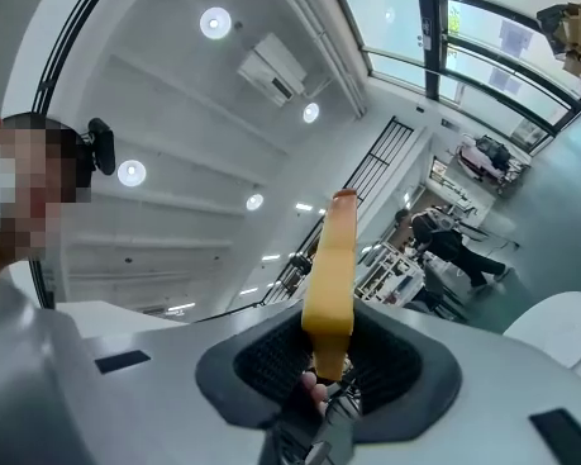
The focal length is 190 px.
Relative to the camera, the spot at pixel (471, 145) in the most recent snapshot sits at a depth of 2.5 metres.
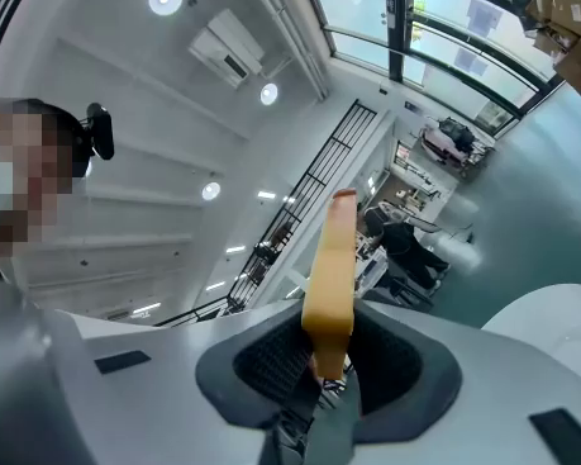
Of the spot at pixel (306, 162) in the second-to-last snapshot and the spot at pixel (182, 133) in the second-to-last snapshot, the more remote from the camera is the spot at pixel (306, 162) in the second-to-last snapshot.
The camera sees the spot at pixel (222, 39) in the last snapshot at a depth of 2.5 metres.
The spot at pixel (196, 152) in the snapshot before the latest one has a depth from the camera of 4.4 metres.
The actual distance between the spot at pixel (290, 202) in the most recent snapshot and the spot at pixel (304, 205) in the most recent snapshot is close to 0.5 metres.
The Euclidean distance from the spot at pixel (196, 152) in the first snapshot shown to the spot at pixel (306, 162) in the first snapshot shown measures 3.3 metres.
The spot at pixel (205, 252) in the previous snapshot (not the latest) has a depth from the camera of 6.9 metres.
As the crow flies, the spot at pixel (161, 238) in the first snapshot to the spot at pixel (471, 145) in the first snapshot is 8.2 metres.
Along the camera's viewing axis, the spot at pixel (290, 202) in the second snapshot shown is 5.6 metres out.
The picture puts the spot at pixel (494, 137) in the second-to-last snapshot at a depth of 2.1 metres.
